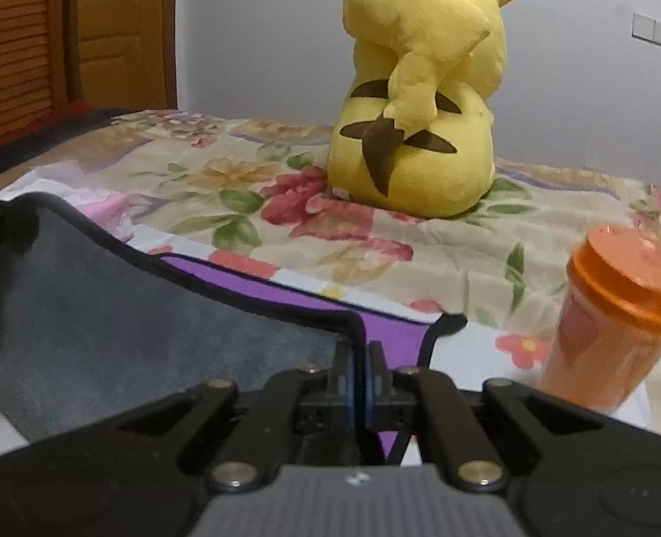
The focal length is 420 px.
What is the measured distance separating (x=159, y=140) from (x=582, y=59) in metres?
1.31

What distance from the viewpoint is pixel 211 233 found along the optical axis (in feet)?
1.62

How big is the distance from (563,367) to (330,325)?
5.66 inches

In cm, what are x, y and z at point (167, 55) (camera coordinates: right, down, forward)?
(-75.5, -94.7, 161.3)

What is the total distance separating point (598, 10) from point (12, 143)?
168.0 centimetres

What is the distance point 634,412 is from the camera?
0.794ft

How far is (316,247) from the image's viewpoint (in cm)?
47.5

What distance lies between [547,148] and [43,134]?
1511 mm

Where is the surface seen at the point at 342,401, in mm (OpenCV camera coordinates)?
(3, 30, 93)

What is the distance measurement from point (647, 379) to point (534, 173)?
1.609 feet

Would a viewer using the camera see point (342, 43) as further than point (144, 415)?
Yes

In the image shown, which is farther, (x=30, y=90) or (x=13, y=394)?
(x=30, y=90)

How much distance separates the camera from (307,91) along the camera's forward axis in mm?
1560

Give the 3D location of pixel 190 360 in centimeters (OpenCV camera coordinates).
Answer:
(-6.3, 4.1, 17.7)

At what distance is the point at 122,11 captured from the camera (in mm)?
1302

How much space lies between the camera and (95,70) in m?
1.30

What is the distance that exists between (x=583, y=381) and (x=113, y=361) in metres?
0.24

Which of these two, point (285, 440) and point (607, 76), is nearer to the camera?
point (285, 440)

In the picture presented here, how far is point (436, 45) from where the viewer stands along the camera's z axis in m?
0.41

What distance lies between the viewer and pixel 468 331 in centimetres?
32.6

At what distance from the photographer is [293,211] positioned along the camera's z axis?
53.6cm

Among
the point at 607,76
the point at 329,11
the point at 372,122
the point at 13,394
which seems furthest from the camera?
the point at 329,11

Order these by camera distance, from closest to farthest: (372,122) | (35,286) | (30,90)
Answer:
(35,286) → (372,122) → (30,90)
